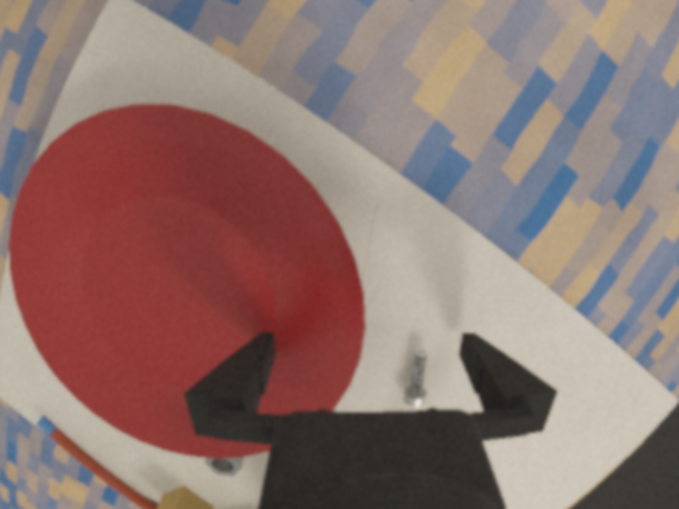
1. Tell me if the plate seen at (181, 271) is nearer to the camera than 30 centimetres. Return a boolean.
true
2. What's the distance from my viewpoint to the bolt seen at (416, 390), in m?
0.184 metres
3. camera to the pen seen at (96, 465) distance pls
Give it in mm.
218 millimetres
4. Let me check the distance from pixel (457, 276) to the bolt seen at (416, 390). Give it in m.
0.058 metres
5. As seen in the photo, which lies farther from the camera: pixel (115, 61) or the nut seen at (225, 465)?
the nut seen at (225, 465)
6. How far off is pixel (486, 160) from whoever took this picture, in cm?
15.7 centimetres
